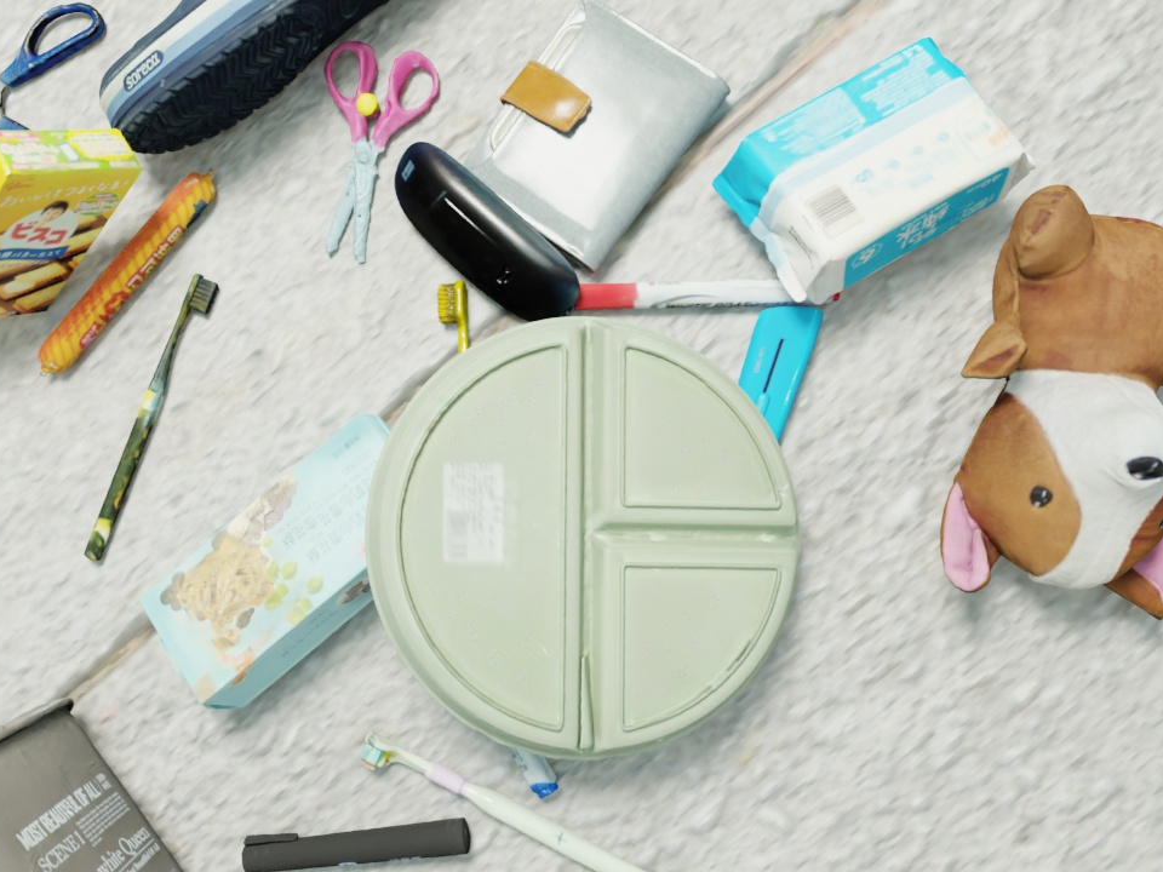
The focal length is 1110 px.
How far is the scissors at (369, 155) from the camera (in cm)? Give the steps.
Edge pixels: (414, 50), (361, 264)
True size across the view ≈ 13.2 cm
Size in the image = √((414 - 361)² + (264 - 50)²) = 220 px
Depth = focal length × true size / size in the image = 1110 × 13.2 / 220 = 66.6 cm
